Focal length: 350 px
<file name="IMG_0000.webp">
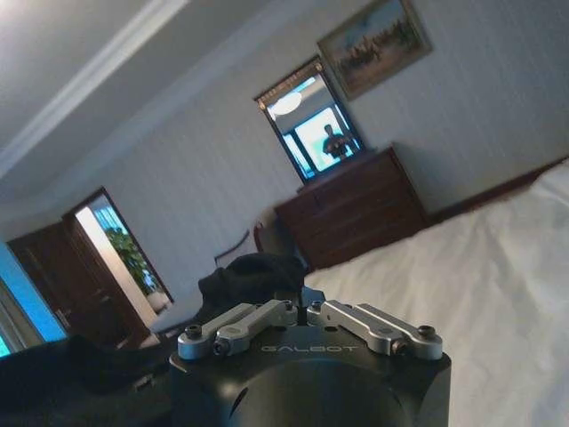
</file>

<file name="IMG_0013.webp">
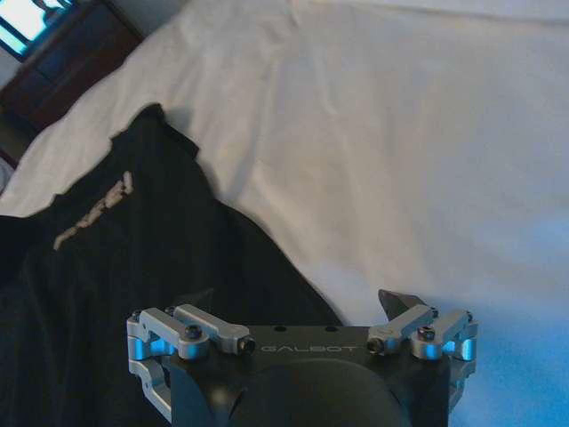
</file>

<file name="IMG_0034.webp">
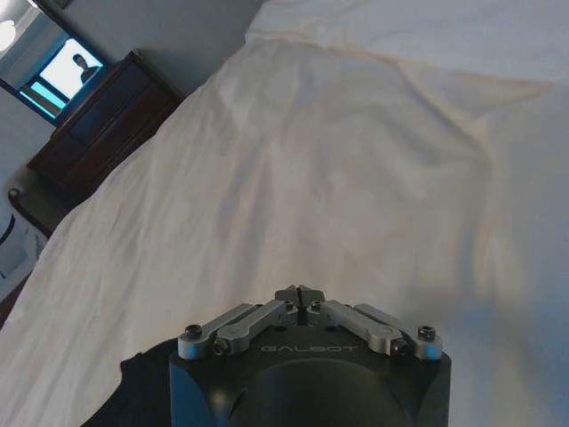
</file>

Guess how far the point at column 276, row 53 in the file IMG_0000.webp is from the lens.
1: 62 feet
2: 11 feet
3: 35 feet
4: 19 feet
2
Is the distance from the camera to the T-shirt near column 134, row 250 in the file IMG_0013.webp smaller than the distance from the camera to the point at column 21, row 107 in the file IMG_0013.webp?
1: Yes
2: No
1
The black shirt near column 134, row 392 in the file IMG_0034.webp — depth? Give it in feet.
1 foot
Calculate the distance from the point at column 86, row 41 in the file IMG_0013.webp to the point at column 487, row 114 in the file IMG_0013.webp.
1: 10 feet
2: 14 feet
1
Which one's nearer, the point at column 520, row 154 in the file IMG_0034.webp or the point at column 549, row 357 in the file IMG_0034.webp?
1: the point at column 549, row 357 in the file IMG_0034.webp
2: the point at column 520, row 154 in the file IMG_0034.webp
1
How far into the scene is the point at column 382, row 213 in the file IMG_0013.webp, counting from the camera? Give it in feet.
1 foot
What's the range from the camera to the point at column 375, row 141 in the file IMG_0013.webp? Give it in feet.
1 foot
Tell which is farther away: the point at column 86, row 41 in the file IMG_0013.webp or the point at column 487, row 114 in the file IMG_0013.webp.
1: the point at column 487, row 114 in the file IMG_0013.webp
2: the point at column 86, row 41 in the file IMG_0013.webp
2
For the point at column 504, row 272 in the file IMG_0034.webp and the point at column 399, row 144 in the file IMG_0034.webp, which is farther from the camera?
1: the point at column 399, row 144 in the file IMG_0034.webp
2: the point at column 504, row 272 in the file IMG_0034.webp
1
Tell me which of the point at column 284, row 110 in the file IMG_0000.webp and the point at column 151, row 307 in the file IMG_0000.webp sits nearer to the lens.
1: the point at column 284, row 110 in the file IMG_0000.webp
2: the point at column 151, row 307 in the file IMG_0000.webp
1
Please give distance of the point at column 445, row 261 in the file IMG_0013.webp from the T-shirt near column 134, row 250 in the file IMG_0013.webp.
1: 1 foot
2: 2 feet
1
